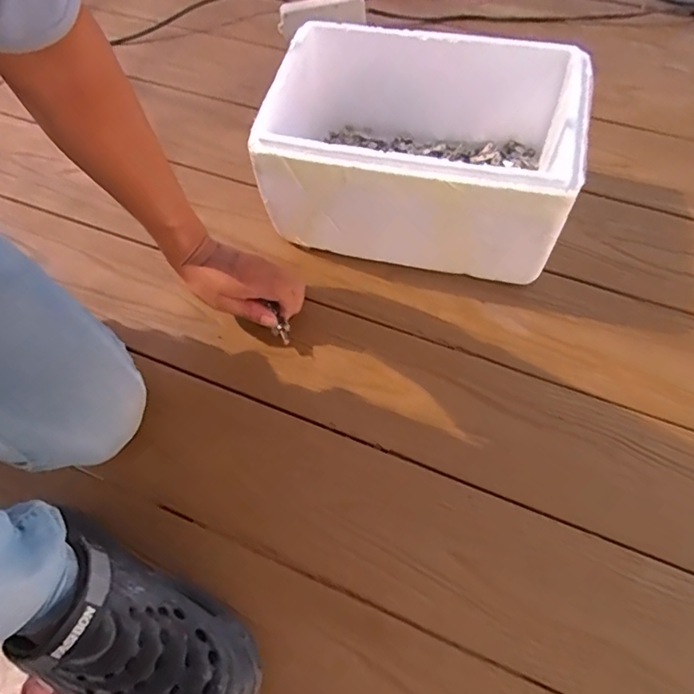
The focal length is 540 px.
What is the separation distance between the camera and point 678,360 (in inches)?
23.49

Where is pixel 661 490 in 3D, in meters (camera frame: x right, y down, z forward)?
(0.314, 0.143, 0.535)

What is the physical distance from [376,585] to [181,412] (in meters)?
0.276

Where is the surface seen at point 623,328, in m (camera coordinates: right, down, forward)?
(0.320, -0.022, 0.622)

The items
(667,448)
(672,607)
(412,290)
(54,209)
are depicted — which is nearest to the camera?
(672,607)

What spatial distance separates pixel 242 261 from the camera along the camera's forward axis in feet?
1.964

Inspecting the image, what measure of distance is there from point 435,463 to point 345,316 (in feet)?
0.667

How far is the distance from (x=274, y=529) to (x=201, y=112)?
607 millimetres

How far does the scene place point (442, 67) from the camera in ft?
2.194

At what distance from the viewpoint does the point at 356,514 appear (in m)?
0.547

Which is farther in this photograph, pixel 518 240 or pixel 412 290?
pixel 412 290

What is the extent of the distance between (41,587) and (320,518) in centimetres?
25.0

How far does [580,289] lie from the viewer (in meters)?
0.646

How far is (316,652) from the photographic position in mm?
494

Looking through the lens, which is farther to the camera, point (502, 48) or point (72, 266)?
point (72, 266)

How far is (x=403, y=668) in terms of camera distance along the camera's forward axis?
19.08 inches

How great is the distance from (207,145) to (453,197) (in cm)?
39.3

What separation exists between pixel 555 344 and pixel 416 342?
0.157 metres

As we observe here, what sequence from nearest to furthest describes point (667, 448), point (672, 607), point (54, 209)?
point (672, 607) → point (667, 448) → point (54, 209)

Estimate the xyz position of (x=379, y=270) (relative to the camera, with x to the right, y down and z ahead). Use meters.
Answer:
(0.041, -0.097, 0.679)

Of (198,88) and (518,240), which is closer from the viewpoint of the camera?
(518,240)

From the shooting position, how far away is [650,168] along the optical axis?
716 millimetres

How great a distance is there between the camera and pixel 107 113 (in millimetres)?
455
